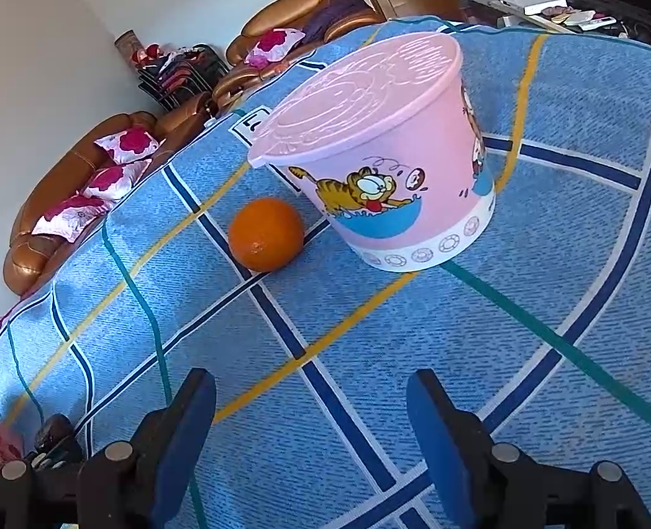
Between the surface at x=428, y=481 and the surface at x=24, y=75, the one more in the foreground is the surface at x=428, y=481.
Between the surface at x=190, y=451 and the surface at x=302, y=512, the one more in the foreground is the surface at x=190, y=451.
Between the surface at x=176, y=354 and the surface at x=204, y=283, the one more in the foreground is the surface at x=176, y=354.
Looking through the camera, the surface at x=235, y=257 is about 233 mm away.
The 3D distance between the surface at x=428, y=481 and the surface at x=302, y=512 comes to 48 mm.
Measured in 3D, the distance from the surface at x=235, y=257 to the surface at x=204, y=283 is 40 mm.
